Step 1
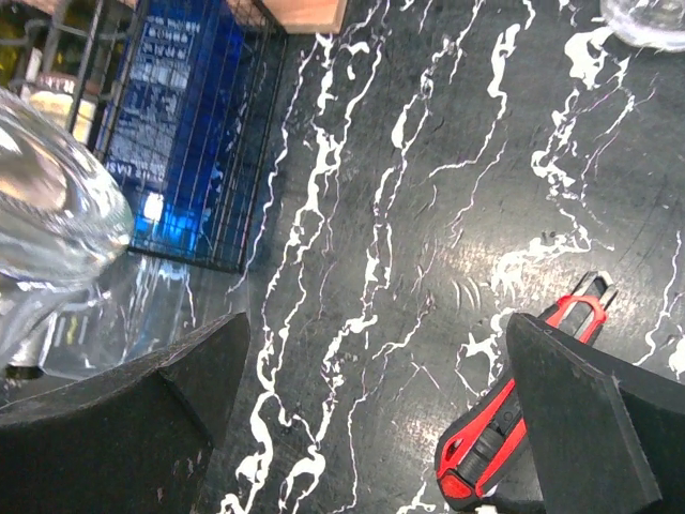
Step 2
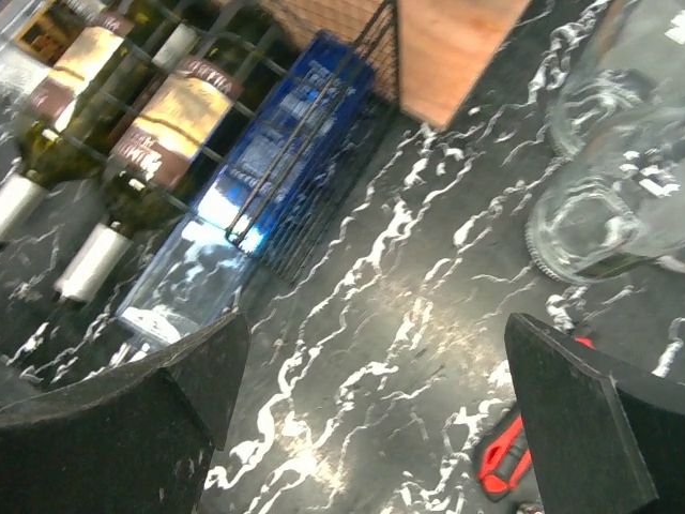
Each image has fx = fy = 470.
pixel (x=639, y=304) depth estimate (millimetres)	374
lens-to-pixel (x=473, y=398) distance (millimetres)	375
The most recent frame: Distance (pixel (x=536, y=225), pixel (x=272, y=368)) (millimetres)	259
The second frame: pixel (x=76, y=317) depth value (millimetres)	436
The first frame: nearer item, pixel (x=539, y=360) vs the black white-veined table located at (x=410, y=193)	pixel (x=539, y=360)
